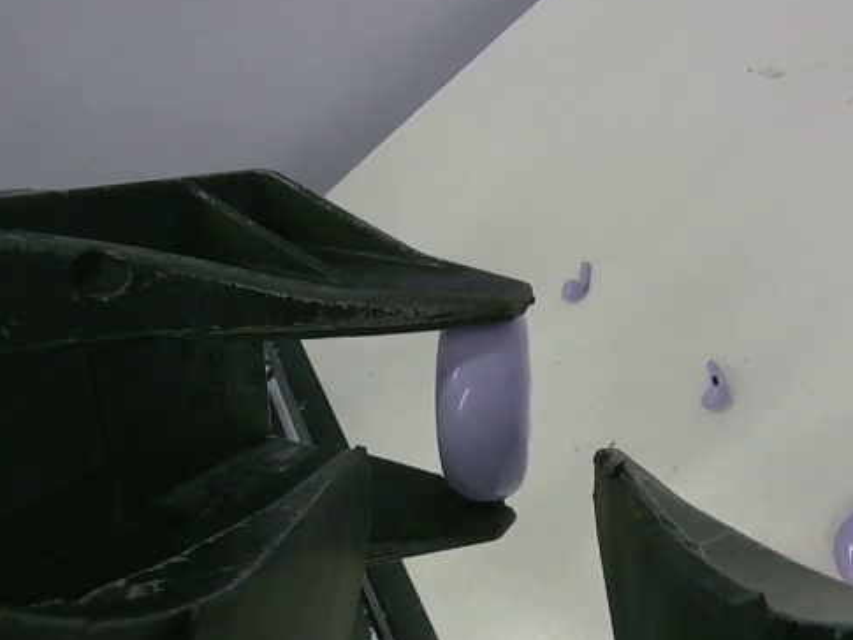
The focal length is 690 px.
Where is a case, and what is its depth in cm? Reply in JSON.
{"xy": [484, 408], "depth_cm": 14.1}
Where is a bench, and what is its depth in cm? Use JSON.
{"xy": [808, 171], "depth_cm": 45.7}
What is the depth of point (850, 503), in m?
0.368
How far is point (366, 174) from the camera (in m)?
0.687
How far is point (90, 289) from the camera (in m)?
0.115
